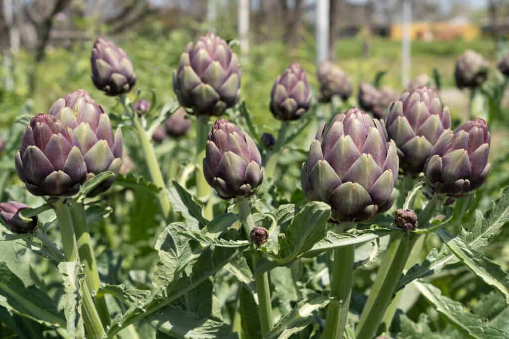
Input: what is distance of the thick green stem at column 257, row 277 to the camera
A. 87.9cm B. 341.5cm C. 173.3cm
Output: A.
Input: How far off is the spot at column 73, row 281 from whoever took this picture?
A. 312.3cm B. 87.2cm C. 165.0cm D. 46.1cm
Output: B.
Input: Depth of the artichoke at column 352, row 167 from the viewer?
A. 80.7cm B. 51.3cm C. 20.7cm D. 32.6cm
Output: A.
Input: Would you say the spot at column 67, row 165 lies more than 200cm from where the camera is?
A. Yes B. No
Output: B.
Input: I want to know how far the spot at column 356, row 237 is from the camera.
A. 81.6cm B. 231.3cm C. 48.5cm D. 137.4cm
Output: A.
Input: How far is the thick green stem at column 257, row 277 away from the artichoke at column 352, row 167?
A. 3.6cm B. 16.4cm C. 34.7cm D. 7.7cm
Output: B.
Input: Say the depth of the spot at column 65, row 107.
A. 87.9cm B. 20.0cm C. 41.9cm D. 9.5cm
Output: A.
